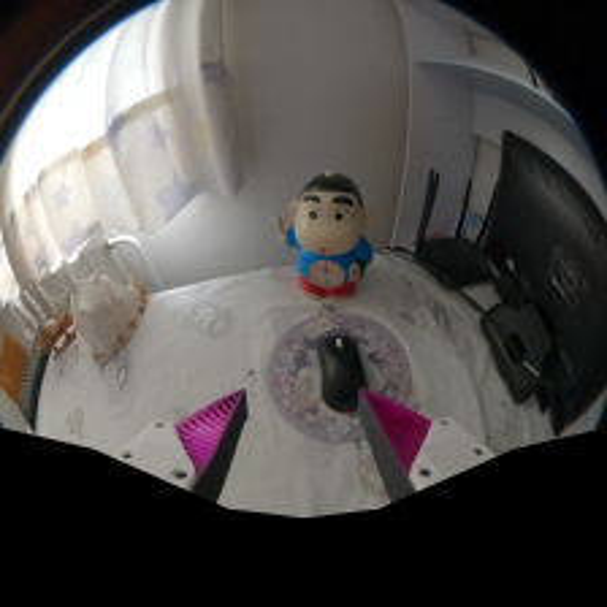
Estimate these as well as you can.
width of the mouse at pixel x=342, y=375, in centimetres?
around 6.2 centimetres

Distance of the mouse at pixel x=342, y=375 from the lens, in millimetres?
around 315 millimetres

